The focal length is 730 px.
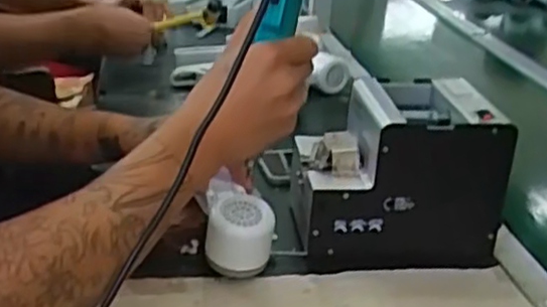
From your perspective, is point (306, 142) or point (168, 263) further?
point (306, 142)

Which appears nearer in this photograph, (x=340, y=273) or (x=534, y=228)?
(x=340, y=273)

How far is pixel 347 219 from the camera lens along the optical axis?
0.67 meters

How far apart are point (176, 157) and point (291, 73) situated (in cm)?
11.3

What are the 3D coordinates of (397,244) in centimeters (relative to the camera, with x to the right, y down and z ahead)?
(11.5, 8.4, 68.4)

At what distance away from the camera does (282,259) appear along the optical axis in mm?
691

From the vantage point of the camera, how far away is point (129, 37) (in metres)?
1.09

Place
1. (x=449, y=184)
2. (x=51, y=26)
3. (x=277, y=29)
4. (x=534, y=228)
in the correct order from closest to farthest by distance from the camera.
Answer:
1. (x=277, y=29)
2. (x=449, y=184)
3. (x=51, y=26)
4. (x=534, y=228)

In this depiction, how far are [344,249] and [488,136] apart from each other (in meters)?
0.17

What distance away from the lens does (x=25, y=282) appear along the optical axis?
0.45m

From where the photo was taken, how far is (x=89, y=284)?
0.49m

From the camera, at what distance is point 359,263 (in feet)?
2.27

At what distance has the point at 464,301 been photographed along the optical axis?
2.115 ft

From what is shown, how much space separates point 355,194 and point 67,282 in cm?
28.4

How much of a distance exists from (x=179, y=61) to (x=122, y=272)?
2.013 feet

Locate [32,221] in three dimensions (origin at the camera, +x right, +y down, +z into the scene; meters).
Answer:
(-0.161, 0.046, 0.482)

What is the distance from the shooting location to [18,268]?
0.45 metres

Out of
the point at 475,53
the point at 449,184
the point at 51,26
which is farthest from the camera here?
the point at 475,53

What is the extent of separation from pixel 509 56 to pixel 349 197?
2.725 ft

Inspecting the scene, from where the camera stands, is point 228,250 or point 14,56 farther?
point 14,56

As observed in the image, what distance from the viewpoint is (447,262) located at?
2.279 ft

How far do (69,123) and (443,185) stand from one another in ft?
1.26

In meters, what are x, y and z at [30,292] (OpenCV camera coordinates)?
(-0.152, 0.087, 0.452)
